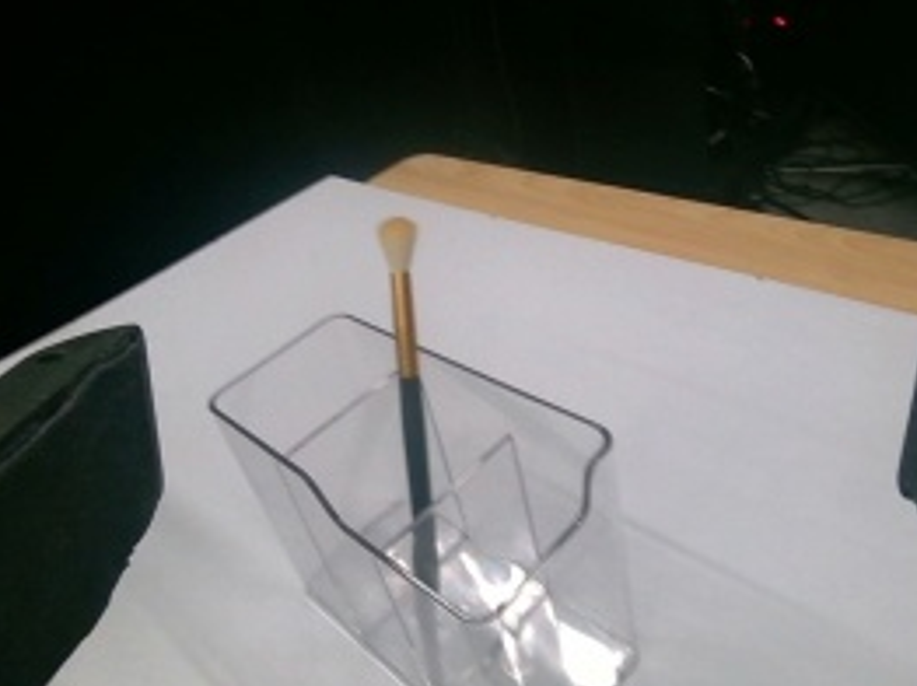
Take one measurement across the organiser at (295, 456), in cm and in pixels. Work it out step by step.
Physical size ~ 16.3 cm
Opposite edges: (277, 351), (630, 669)
Size in the image = sqrt((630 - 277)**2 + (669 - 351)**2) = 475 px
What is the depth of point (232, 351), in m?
0.478
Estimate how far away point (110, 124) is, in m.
0.965
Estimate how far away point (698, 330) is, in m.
0.397
